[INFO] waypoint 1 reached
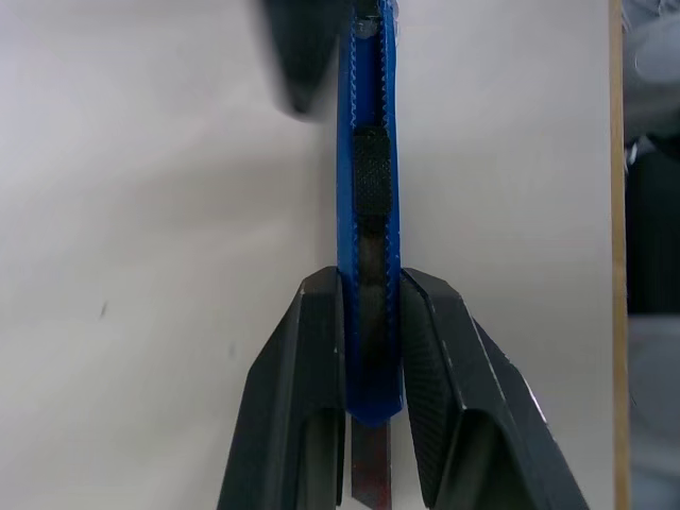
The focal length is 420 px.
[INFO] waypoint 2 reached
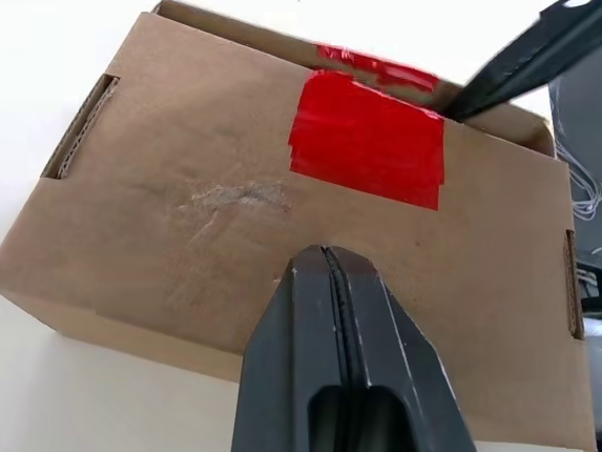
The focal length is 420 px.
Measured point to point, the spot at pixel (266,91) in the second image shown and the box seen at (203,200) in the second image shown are 38 mm apart.
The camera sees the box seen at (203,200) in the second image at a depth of 98 mm.
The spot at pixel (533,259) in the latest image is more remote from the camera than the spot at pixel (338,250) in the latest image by 22 mm.
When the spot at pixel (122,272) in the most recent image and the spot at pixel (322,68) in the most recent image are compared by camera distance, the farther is the spot at pixel (322,68) in the most recent image.
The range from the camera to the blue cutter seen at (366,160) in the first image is 97 mm.
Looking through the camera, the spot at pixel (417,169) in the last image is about 116 mm away.
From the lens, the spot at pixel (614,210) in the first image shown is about 107 mm away.
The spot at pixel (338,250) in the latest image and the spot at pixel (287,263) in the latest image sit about 13 mm from each other.
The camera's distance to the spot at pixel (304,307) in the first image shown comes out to 74 mm.
